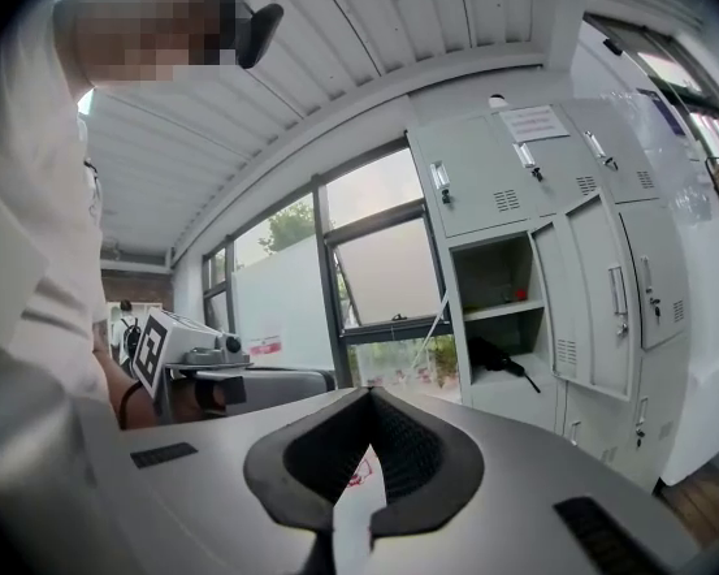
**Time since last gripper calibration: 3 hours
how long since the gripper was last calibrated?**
3 hours

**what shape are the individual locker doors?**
Rectangular

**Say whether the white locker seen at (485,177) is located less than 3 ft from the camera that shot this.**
yes

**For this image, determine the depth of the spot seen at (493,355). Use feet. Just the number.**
2.0

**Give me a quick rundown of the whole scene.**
Wide-angle view from a gripper inside a room with a ribbed white ceiling and dark-framed windows. A bank of pale metal lockers stands on the right with one compartment open, showing a shelf and a black item inside. On the left is a person in a white top, near a device with a black-and-white square marker on it.

